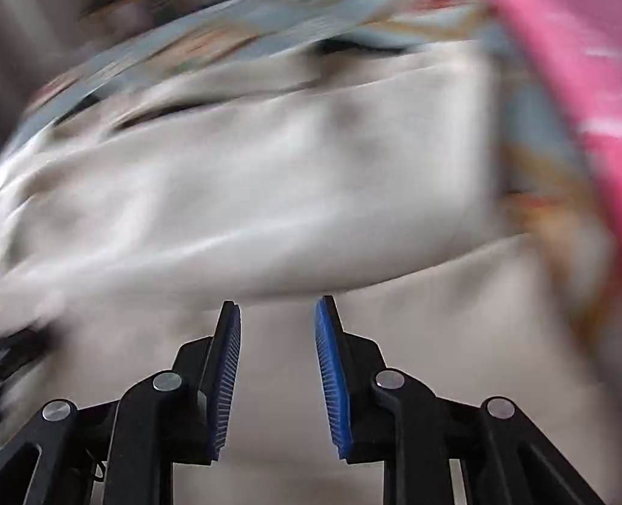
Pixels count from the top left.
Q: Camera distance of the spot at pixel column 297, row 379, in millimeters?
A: About 169 millimeters from the camera.
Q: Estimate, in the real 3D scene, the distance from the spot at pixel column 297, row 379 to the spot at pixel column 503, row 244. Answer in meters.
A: They're about 0.118 meters apart.
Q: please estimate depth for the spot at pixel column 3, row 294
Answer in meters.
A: The camera is 0.219 meters from the spot at pixel column 3, row 294.
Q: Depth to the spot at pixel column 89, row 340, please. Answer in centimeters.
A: About 19.2 centimeters.
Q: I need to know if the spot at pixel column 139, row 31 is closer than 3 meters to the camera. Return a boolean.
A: true
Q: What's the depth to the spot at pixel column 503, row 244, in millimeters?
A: It's roughly 165 millimeters from the lens.
